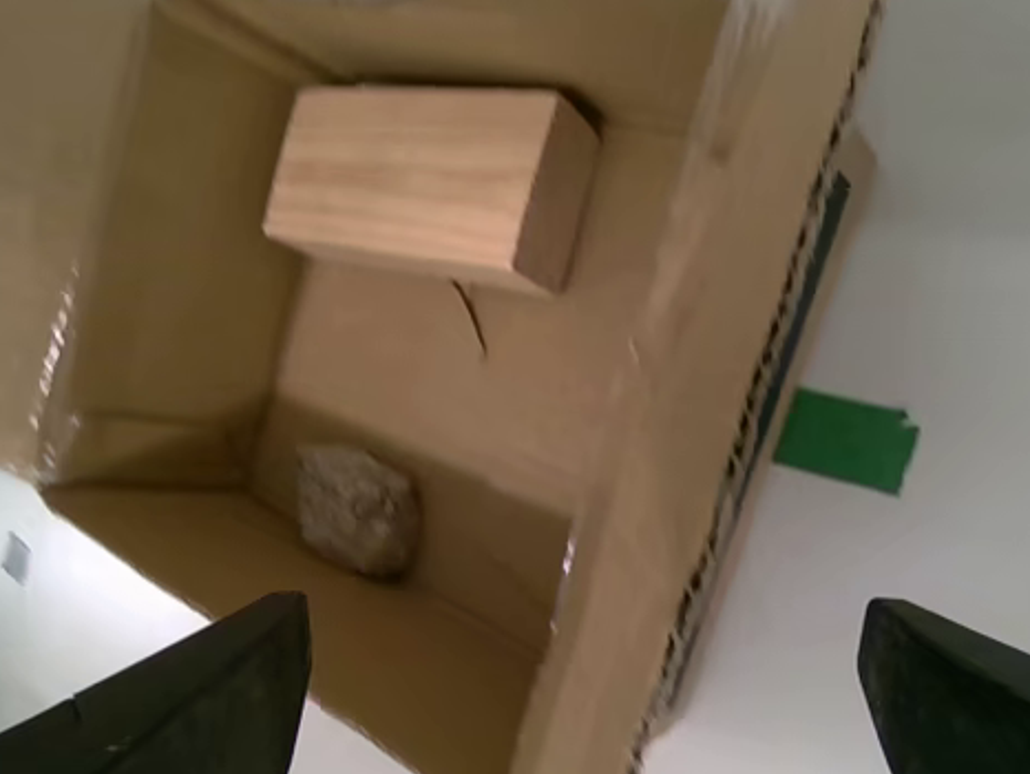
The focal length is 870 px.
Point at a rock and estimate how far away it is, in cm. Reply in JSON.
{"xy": [361, 520], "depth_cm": 34.0}
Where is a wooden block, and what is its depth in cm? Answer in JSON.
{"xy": [440, 182], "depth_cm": 29.9}
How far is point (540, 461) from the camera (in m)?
0.32
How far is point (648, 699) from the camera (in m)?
0.12
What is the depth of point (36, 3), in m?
0.29
